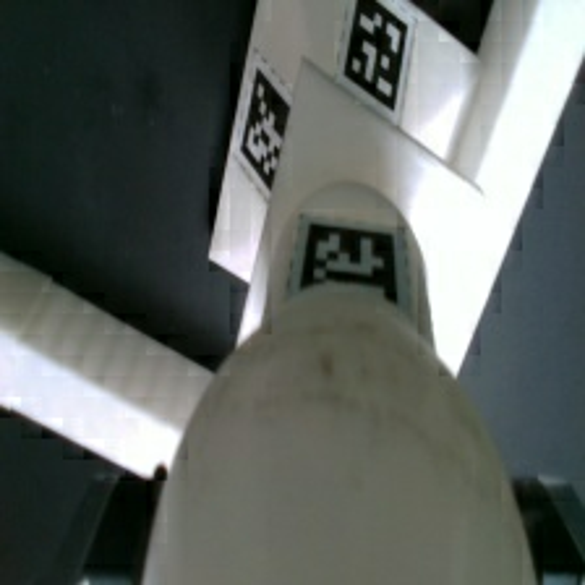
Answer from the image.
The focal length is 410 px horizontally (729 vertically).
Input: From where this photo was taken, how far away is the spot at pixel column 184, row 163, in inches?
Output: 6.9
Input: i need the depth for the spot at pixel column 531, row 173
I need it in inches.
Output: 5.8
Input: Give me the range from the camera to the spot at pixel column 552, row 191. I need it in inches.
Output: 7.1
Input: The spot at pixel column 16, row 319 is how far from the spot at pixel column 11, row 406, in inches?
Output: 0.9
Input: Please estimate how far the spot at pixel column 121, row 426 lies from the spot at pixel column 544, row 306. I need it in inches.
Output: 7.6
Input: How far into the scene is the spot at pixel column 121, row 426, counting from the camera, in inches?
Output: 6.8
Input: What depth does the camera see the spot at pixel column 544, row 306 at, in inches?
Output: 7.7
Input: Tell me the distance from the viewpoint to the spot at pixel column 11, row 406. I need it in inches.
Output: 6.6
